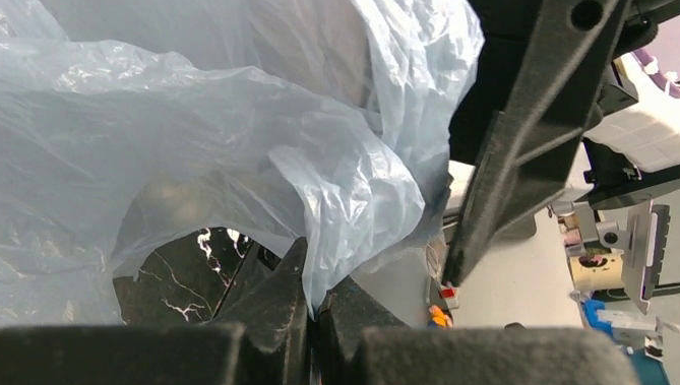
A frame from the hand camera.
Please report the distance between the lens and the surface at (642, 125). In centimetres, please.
35.0 cm.
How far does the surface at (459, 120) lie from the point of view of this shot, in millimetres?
176 mm.
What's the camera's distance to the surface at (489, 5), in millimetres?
156 mm.
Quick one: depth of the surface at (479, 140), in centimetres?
17.6 cm.
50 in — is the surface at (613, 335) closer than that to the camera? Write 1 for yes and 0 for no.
0
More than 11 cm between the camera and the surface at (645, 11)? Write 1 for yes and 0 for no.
1
